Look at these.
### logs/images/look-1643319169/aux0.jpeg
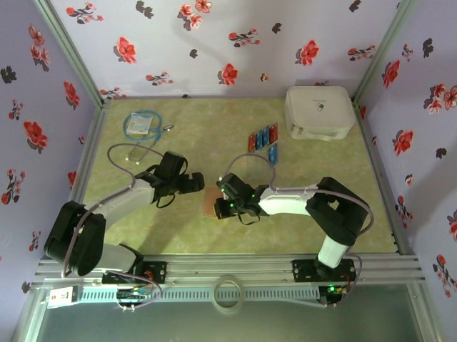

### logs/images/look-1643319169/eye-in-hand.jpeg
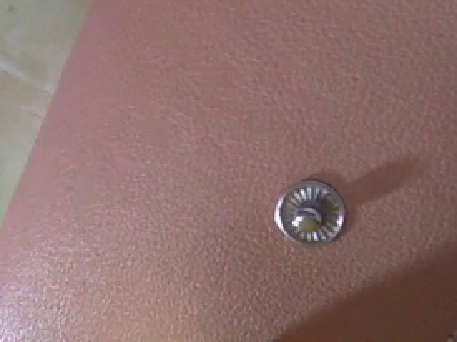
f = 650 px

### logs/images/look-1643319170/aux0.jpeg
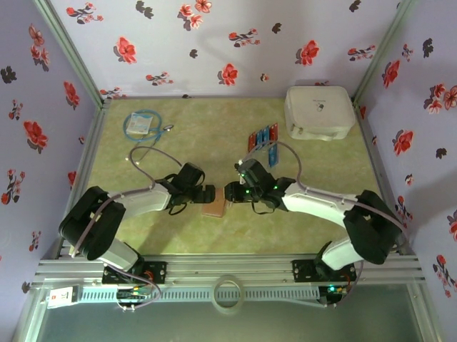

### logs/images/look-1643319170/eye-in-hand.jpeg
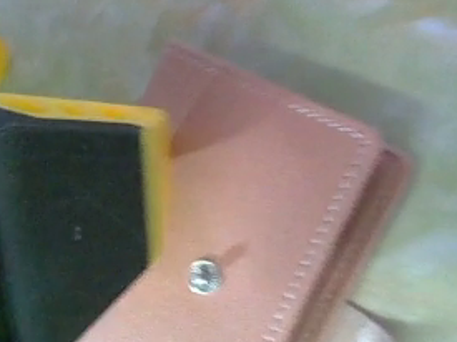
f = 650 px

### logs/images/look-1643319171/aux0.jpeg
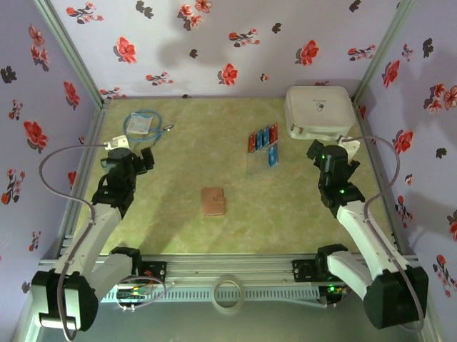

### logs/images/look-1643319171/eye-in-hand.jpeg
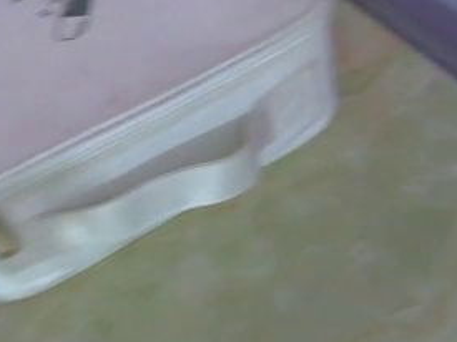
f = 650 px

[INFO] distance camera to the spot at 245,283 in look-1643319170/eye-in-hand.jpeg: 16.9 centimetres.
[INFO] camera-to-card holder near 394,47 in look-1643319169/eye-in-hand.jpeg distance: 7.9 centimetres.
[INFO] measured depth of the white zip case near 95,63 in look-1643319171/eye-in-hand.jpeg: 33.0 centimetres.
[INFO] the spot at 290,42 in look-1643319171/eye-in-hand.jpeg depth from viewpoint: 32.2 centimetres.
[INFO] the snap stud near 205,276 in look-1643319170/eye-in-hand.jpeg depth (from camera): 17.4 centimetres.
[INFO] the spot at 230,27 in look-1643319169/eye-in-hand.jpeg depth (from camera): 8.8 centimetres.
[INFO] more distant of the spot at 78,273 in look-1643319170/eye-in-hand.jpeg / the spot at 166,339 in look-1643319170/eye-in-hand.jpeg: The spot at 166,339 in look-1643319170/eye-in-hand.jpeg.
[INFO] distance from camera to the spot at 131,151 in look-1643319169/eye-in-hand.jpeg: 9.6 centimetres.
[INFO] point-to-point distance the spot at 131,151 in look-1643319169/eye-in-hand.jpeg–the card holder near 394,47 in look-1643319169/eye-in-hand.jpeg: 4.1 centimetres.
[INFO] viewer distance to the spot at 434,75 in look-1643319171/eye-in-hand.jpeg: 41.0 centimetres.
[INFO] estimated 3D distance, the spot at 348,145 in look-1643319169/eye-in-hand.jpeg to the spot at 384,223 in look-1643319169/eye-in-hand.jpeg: 1.1 centimetres.
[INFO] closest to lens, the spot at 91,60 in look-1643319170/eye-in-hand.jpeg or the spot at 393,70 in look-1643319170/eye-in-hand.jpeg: The spot at 393,70 in look-1643319170/eye-in-hand.jpeg.
